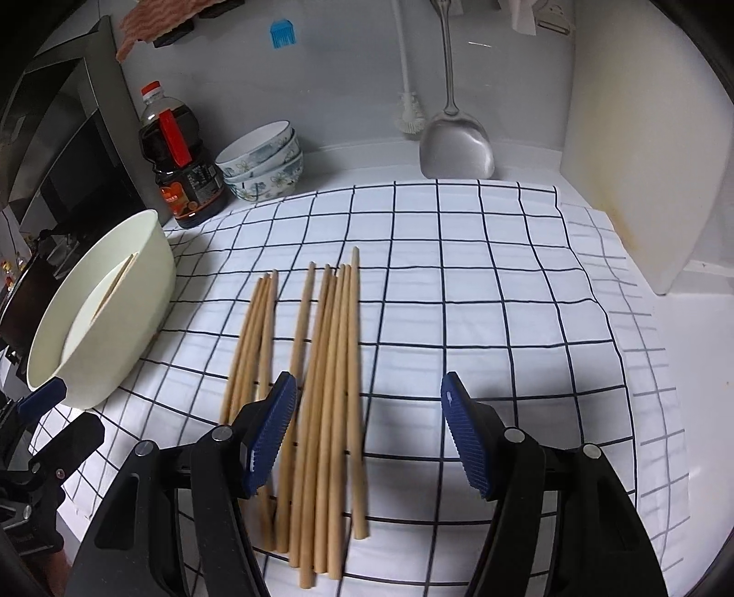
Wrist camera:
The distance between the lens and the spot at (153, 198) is 39.0 cm.
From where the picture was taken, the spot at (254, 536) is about 12.1 cm away.
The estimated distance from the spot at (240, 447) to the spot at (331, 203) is 28.0 cm.
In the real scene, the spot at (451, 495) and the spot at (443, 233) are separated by 22.5 cm, point to point.
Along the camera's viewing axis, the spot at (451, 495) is 12.9 cm out.
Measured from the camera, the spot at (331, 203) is 29.9 cm away.
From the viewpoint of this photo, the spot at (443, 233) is 26.2 cm away.
